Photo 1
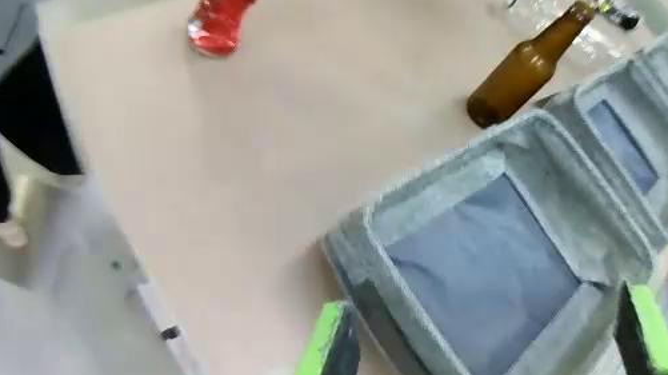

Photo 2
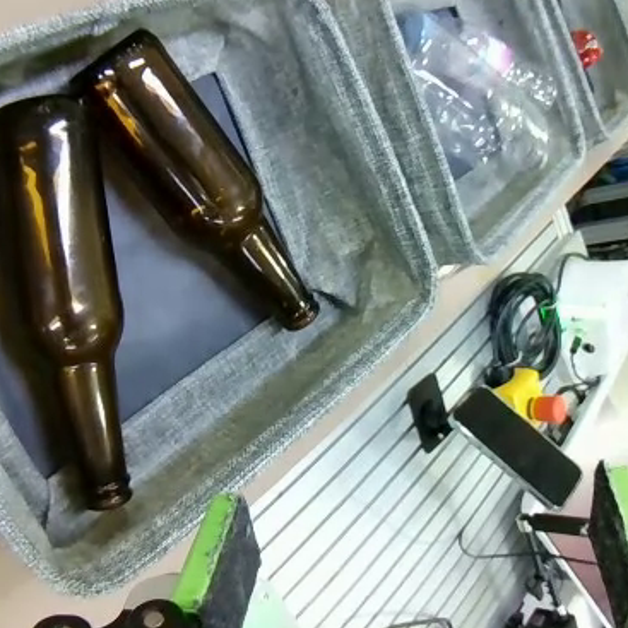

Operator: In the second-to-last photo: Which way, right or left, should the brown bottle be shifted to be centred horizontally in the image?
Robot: left
